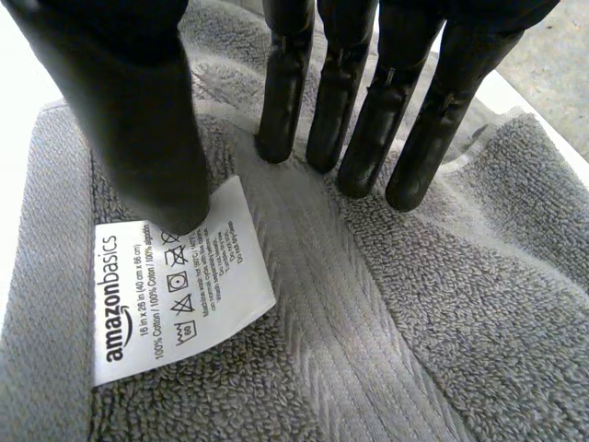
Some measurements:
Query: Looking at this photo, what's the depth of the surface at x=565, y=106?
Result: 23.8 inches.
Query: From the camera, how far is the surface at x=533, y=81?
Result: 25.4 inches.
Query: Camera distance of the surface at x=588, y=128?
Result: 22.8 inches.
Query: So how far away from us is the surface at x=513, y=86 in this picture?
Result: 26.3 inches.
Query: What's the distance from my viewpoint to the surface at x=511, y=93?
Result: 25.0 inches.
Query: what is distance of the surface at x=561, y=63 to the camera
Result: 24.0 inches.
